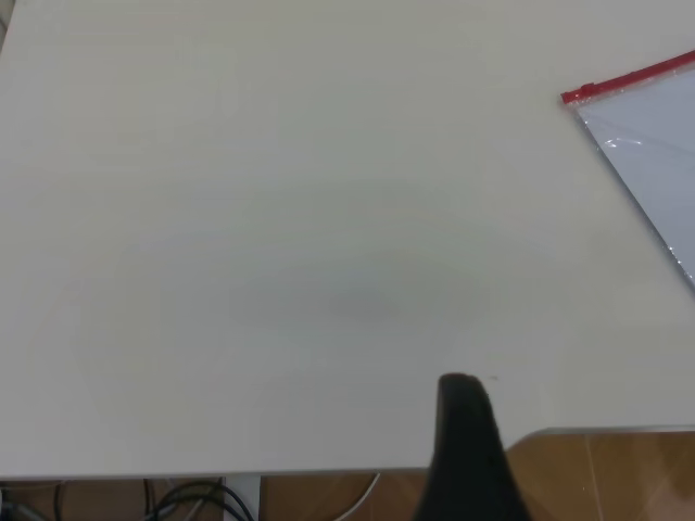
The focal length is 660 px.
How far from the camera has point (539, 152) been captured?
56.5 centimetres

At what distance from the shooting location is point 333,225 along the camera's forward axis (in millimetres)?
535

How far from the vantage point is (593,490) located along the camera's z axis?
131.3cm

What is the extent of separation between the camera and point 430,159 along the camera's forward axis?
0.563 metres

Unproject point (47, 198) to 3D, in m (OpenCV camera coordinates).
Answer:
(-0.250, -0.057, 0.546)

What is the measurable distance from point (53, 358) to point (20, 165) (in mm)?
179

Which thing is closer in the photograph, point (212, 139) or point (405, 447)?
point (405, 447)

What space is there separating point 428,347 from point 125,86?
356 millimetres

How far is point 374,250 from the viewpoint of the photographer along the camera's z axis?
1.724 ft

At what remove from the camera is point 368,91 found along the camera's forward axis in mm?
594

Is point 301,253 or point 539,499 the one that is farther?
point 539,499

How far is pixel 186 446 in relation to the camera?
459 mm

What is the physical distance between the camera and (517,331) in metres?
0.496

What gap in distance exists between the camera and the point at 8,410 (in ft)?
1.545

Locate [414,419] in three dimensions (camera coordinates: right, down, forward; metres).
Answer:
(0.042, 0.106, 0.467)

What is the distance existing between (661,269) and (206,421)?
360mm

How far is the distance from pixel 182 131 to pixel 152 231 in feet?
0.324

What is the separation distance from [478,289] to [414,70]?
22.1 centimetres

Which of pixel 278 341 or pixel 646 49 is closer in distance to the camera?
pixel 278 341

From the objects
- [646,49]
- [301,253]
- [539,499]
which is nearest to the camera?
[301,253]

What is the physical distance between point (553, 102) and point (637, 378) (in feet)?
0.823

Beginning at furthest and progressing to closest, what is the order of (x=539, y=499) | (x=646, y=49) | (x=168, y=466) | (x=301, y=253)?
(x=539, y=499)
(x=646, y=49)
(x=301, y=253)
(x=168, y=466)

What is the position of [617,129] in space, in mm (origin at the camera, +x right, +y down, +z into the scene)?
(224, -119, 573)
